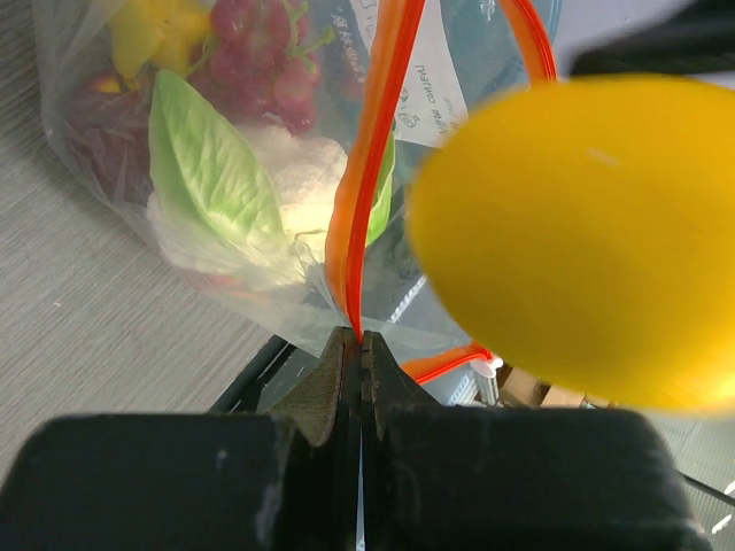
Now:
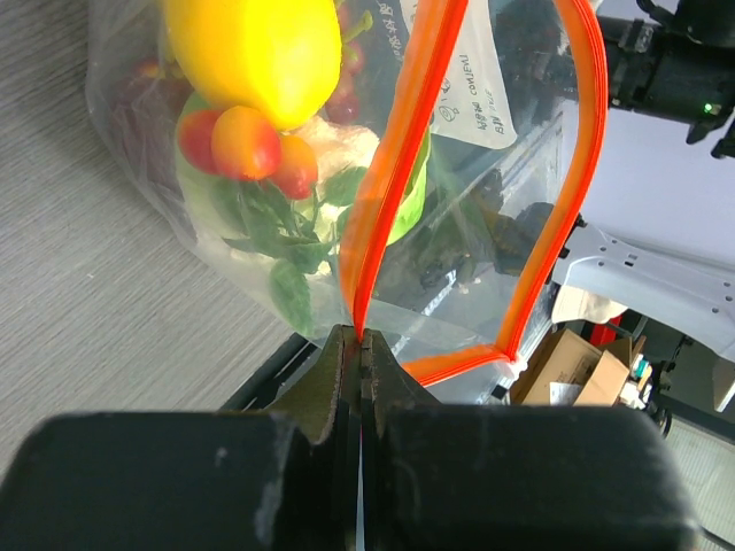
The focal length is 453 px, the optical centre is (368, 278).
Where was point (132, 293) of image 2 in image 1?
[103, 316]
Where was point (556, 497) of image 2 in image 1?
on the gripper
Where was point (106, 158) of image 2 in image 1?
[60, 187]
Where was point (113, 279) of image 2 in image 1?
[81, 305]
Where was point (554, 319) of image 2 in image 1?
hidden
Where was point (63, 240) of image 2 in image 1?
[25, 272]
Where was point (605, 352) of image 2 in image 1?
hidden
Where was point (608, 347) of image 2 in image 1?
hidden
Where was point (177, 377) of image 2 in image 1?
[157, 390]
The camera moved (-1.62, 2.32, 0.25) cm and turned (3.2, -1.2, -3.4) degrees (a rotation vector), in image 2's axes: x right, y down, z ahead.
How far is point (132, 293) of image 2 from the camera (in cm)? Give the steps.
Same point in image 1: (103, 316)
Lens distortion: small
Without the rotation = (103, 316) rotated by (-3.2, 1.2, 3.4) degrees = (112, 326)
Shift in y = 326 - 293 = 33 px
Pixels from centre = 326 - 278 = 48 px
Depth = (focal length × move down - pixels from centre × move ahead) / shift = (453 × 2.32 - 48 × 0.25) / 33 = (1050.96 - 12) / 33 = 1038.96 / 33 = 31.5 cm
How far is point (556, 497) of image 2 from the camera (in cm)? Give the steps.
Same point in image 1: it moves with the camera, so can't triangulate
Depth by eye ≈ 3.0 cm
